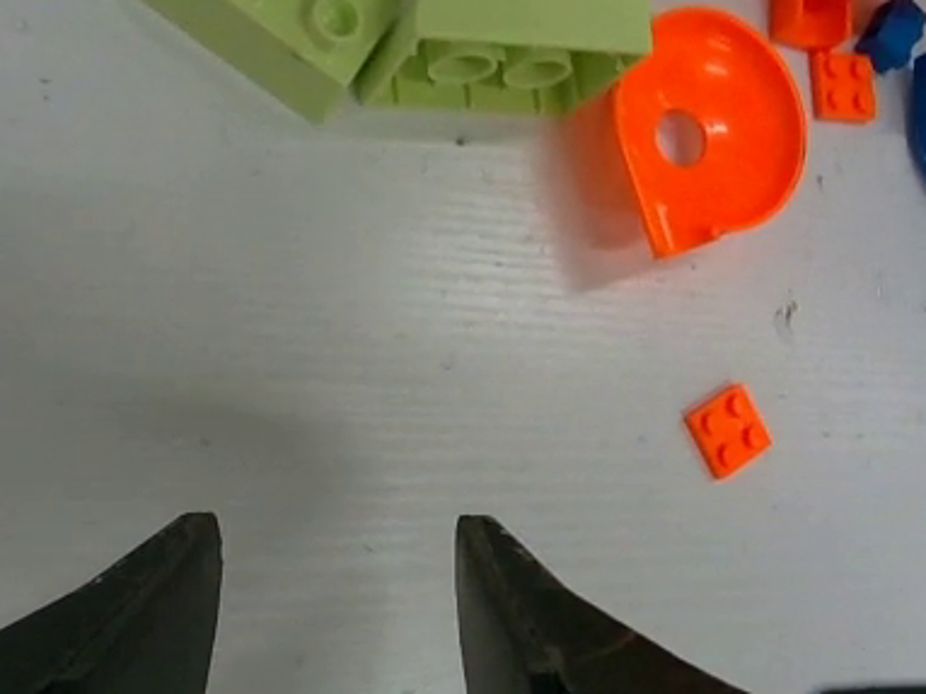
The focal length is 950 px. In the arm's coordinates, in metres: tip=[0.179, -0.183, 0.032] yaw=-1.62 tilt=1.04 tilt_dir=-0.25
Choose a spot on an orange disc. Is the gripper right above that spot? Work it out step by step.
Orange disc: at (712, 73)
Spot straight below the gripper: (305, 536)
Gap right in the picture ≈ 0.084 m
Gap up in the picture ≈ 0.097 m
Picture right, in the arm's axes = (cos(yaw), sin(yaw)) = (cos(-1.62), sin(-1.62)) = (-0.049, -0.999)
Picture up, in the arm's axes = (-sin(yaw), cos(yaw)) = (0.999, -0.049)
Move = gap right · picture right + gap up · picture up = 0.084 · (-0.049, -0.999) + 0.097 · (0.999, -0.049) = (0.093, -0.089) m
Goal = tip + move = (0.179, -0.183) + (0.093, -0.089) = (0.272, -0.272) m
Length of the move = √(0.093² + (-0.089)²) = 0.129 m
Lined up (within 0.02 m)? 0.129 ≥ 0.02, so no
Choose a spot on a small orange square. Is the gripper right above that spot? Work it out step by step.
Small orange square: at (728, 429)
Spot straight below the gripper: (305, 536)
Gap right in the picture ≈ 0.095 m
Gap up in the picture ≈ 0.023 m
Picture right, in the arm's axes = (cos(yaw), sin(yaw)) = (cos(-1.62), sin(-1.62)) = (-0.049, -0.999)
Picture up, in the arm's axes = (-sin(yaw), cos(yaw)) = (0.999, -0.049)
Move = gap right · picture right + gap up · picture up = 0.095 · (-0.049, -0.999) + 0.023 · (0.999, -0.049) = (0.018, -0.096) m
Goal = tip + move = (0.179, -0.183) + (0.018, -0.096) = (0.197, -0.279) m
Length of the move = √(0.018² + (-0.096)²) = 0.098 m
Lined up (within 0.02 m)? 0.098 ≥ 0.02, so no
